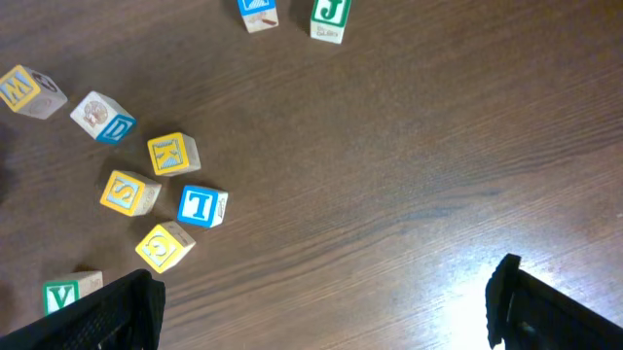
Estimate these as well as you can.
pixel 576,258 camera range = 29.0 cm
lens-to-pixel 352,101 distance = 29.8 cm
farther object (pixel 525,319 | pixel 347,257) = Pixel 347,257
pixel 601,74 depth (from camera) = 29.8 cm
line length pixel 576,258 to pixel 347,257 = 21.3 cm
